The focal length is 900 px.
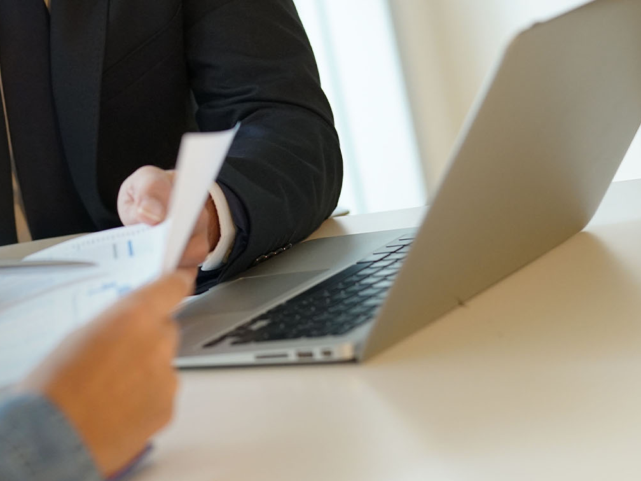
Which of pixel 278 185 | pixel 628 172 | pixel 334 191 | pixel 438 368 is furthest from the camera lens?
pixel 628 172

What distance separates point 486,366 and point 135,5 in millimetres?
792

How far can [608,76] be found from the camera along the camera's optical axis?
61cm

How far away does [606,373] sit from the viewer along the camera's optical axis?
426 mm

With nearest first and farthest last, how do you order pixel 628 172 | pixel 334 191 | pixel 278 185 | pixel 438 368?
pixel 438 368 → pixel 278 185 → pixel 334 191 → pixel 628 172

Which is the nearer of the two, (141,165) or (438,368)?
(438,368)

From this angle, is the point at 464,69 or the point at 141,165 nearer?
the point at 141,165

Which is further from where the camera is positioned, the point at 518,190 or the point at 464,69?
the point at 464,69

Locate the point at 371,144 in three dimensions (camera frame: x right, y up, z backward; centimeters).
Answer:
(14, 27, -255)

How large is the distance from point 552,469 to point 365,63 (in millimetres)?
2222

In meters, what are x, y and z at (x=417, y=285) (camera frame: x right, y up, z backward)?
(0.05, -0.02, -0.49)

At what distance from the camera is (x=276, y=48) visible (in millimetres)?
1128

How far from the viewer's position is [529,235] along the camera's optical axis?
64 centimetres

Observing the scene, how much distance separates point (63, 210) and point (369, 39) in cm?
151

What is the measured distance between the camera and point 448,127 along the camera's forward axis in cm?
257

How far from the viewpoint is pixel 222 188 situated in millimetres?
783

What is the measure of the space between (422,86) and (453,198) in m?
2.10

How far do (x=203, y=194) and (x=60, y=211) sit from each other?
30.6 inches

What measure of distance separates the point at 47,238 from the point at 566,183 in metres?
0.67

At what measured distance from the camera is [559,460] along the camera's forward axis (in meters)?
0.34

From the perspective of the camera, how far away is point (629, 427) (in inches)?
14.3

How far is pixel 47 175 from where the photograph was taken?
1093mm

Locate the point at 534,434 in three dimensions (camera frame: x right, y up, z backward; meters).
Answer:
(0.09, -0.08, -0.37)
